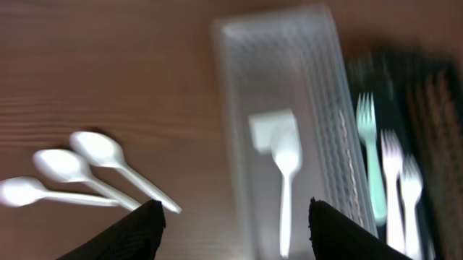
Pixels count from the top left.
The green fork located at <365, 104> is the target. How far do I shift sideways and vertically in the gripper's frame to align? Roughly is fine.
Aligning the claw with the green fork located at <365, 104> in the gripper's frame takes 18cm right and 4cm down.
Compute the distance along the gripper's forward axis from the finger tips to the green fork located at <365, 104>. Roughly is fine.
The green fork lies ahead of the gripper tips, along the gripper axis, by 23cm.
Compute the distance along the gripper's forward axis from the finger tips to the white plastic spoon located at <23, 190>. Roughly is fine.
The white plastic spoon located at <23, 190> lies ahead of the gripper tips, along the gripper axis, by 18cm.
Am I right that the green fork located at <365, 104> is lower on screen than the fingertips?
No.
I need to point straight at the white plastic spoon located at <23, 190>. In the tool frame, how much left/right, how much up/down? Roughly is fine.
The sideways and vertical offset from the gripper's axis to the white plastic spoon located at <23, 190> is 29cm left and 14cm down.
